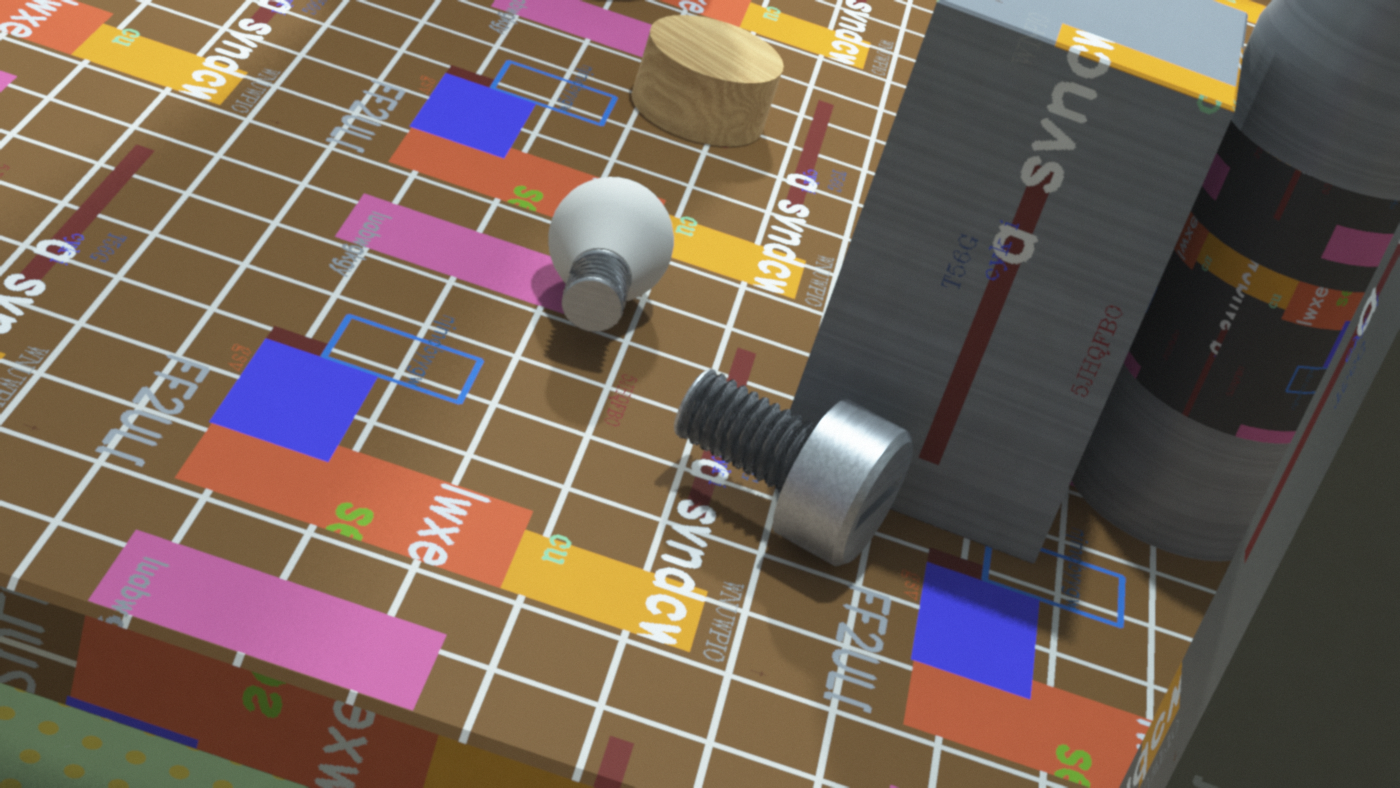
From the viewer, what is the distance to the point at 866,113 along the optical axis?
0.841 m

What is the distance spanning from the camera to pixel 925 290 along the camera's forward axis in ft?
1.992

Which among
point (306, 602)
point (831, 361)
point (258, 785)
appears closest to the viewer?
point (306, 602)

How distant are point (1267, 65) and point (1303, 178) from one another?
0.029 m

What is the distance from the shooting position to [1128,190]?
58.2 cm

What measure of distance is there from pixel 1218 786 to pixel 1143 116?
159 millimetres

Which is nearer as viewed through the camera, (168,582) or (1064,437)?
(168,582)

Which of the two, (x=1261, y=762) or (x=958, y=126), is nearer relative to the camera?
(x=1261, y=762)

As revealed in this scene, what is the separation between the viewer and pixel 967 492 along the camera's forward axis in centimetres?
63.1

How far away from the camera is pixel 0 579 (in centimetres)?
52.4

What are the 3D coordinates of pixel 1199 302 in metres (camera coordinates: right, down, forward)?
(0.128, -0.024, 0.630)

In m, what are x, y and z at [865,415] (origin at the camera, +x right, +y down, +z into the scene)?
(0.041, 0.005, 0.602)

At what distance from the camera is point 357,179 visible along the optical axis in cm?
70.6

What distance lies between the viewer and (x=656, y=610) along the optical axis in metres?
0.577

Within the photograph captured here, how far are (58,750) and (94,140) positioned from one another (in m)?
0.819

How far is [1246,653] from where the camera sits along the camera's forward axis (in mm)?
495

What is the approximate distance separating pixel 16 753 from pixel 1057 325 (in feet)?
3.185
